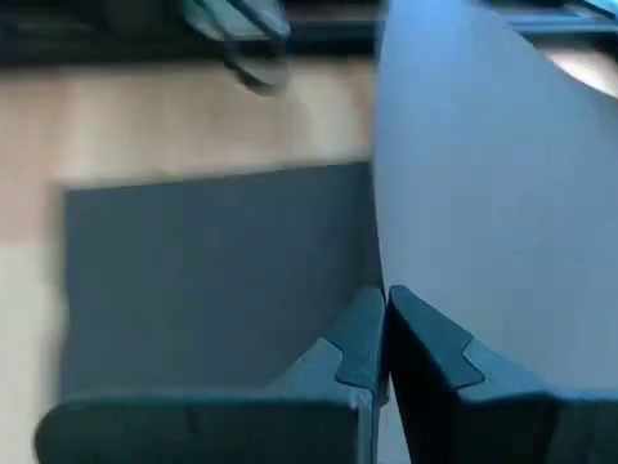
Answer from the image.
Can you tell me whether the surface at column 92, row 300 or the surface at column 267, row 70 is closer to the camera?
In this photo, of the surface at column 92, row 300 and the surface at column 267, row 70, the one closer to the camera is the surface at column 92, row 300.
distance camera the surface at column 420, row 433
The surface at column 420, row 433 is at a depth of 73 millimeters.
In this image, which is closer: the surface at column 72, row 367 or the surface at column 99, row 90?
Between the surface at column 72, row 367 and the surface at column 99, row 90, the one more in the foreground is the surface at column 72, row 367.
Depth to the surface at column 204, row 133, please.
In camera coordinates, the surface at column 204, row 133 has a depth of 233 millimeters.
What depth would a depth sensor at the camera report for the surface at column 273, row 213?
The range from the camera to the surface at column 273, row 213 is 216 millimeters.
